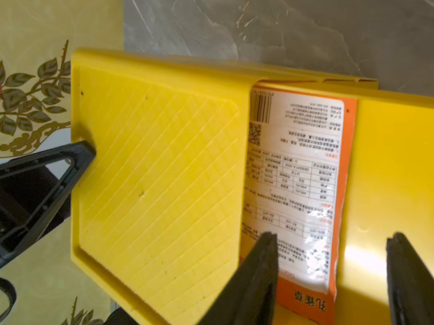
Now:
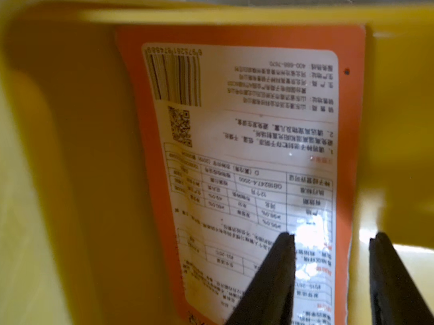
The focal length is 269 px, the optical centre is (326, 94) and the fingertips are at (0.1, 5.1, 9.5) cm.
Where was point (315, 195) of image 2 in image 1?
[326, 175]
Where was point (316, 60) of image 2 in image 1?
[333, 104]
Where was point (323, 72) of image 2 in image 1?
[336, 110]
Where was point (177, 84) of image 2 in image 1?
[256, 110]
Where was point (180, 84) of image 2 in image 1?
[258, 110]
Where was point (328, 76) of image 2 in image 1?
[339, 112]
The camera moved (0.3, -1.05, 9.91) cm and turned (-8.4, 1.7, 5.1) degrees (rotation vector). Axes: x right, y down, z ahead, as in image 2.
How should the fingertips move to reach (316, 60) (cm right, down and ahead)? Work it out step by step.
Same point in image 1: (333, 104)
Lens distortion: small
Without the rotation = (333, 104) rotated by (8.4, -1.7, -5.1) degrees = (324, 64)
Parallax in x = 324 - 316 = 8 px, too small to triangulate
Depth by eye ≈ 8.1 cm
Right of the camera = (x - centre x) * depth / focal length = (316 - 326) * 8.1 / 269 = -0.3 cm
Down from the camera = (y - centre y) * depth / focal length = (60 - 94) * 8.1 / 269 = -1.0 cm
From the fingertips = (right, down, depth) - fingertips = (-0.3, -1.0, 8.1) - (0.1, 5.1, 9.5) = (-0.4, -6.1, -1.4) cm
Between the fingers? no
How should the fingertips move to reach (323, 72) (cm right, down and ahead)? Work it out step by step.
Same point in image 1: (336, 110)
Lens distortion: small
Without the rotation = (336, 110) rotated by (8.4, -1.7, -5.1) degrees = (328, 70)
Parallax in x = 328 - 323 = 5 px, too small to triangulate
Depth by eye ≈ 8.1 cm
Right of the camera = (x - centre x) * depth / focal length = (323 - 326) * 8.1 / 269 = -0.1 cm
Down from the camera = (y - centre y) * depth / focal length = (72 - 94) * 8.1 / 269 = -0.7 cm
From the fingertips = (right, down, depth) - fingertips = (-0.1, -0.7, 8.1) - (0.1, 5.1, 9.5) = (-0.2, -5.8, -1.4) cm
Between the fingers? no
